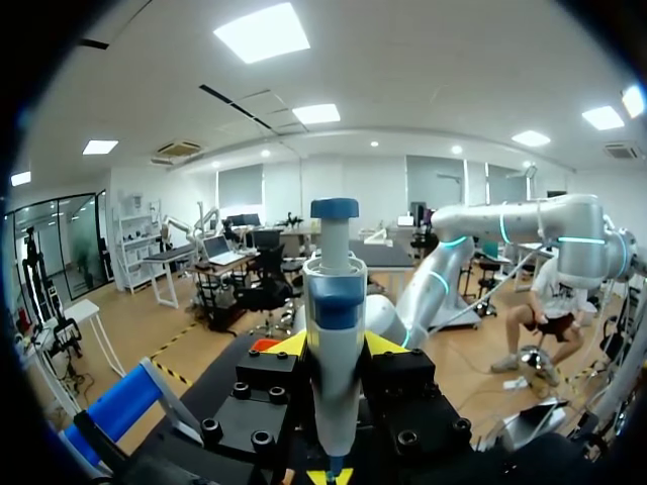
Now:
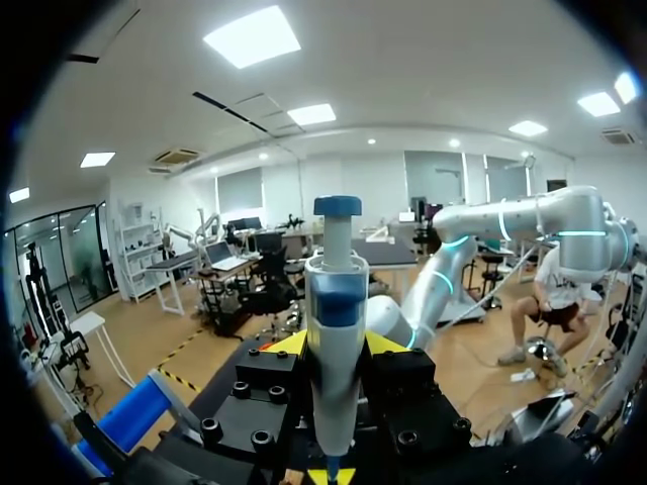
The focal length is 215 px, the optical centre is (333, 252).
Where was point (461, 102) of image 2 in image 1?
[466, 109]
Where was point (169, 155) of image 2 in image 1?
[172, 147]
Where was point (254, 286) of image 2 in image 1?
[250, 282]
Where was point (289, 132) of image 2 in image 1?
[293, 131]
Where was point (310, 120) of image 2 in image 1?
[315, 120]
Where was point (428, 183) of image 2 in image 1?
[428, 188]
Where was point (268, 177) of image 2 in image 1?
[269, 174]
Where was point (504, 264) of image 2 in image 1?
[501, 272]
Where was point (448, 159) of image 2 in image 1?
[450, 165]
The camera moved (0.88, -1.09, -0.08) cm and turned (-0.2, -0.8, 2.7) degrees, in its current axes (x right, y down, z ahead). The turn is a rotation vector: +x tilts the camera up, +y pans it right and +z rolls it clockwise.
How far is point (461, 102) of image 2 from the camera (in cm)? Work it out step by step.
Same point in image 1: (466, 109)
Lens distortion: too large to triangulate
Depth by eye ~ 194.2 cm
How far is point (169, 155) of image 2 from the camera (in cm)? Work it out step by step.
Same point in image 1: (172, 147)
Lens distortion: too large to triangulate
Depth by eye ~ 267.3 cm
